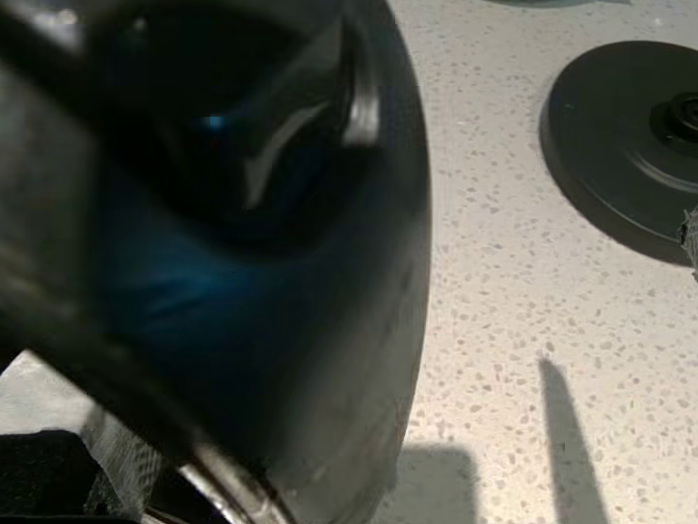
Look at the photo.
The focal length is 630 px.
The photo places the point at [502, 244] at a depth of 285 millimeters.
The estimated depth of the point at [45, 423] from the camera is 78 millimeters.
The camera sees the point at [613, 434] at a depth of 241 millimeters.
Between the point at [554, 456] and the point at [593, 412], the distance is 26 millimeters.
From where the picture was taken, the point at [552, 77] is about 347 millimeters away.
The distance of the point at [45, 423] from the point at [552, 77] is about 334 millimeters.
